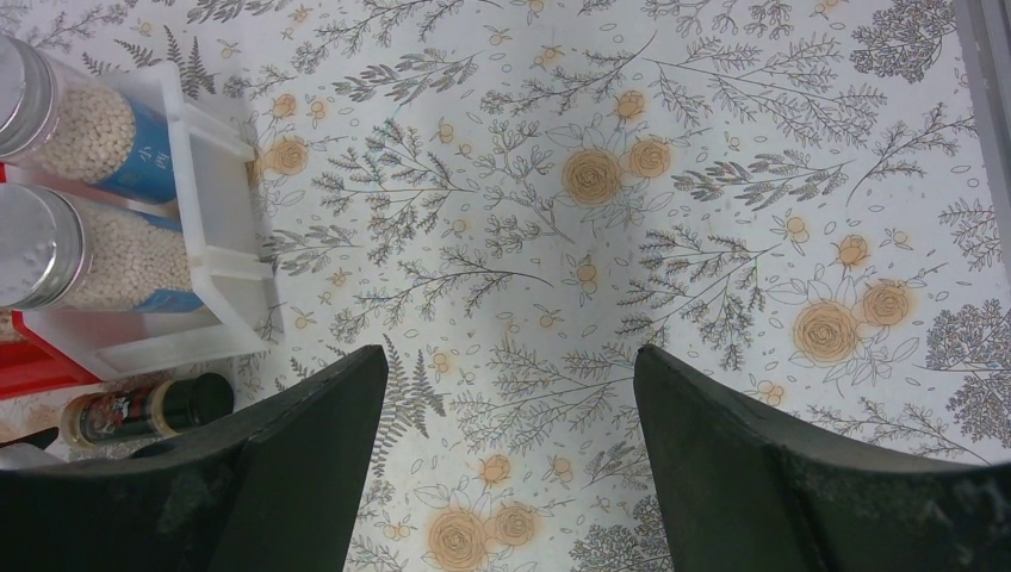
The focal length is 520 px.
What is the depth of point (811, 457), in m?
0.068
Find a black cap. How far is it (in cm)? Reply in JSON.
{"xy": [198, 402], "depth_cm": 34.3}
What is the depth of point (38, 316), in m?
0.311
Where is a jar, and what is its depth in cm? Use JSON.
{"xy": [82, 134], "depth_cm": 26.5}
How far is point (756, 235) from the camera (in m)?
0.339
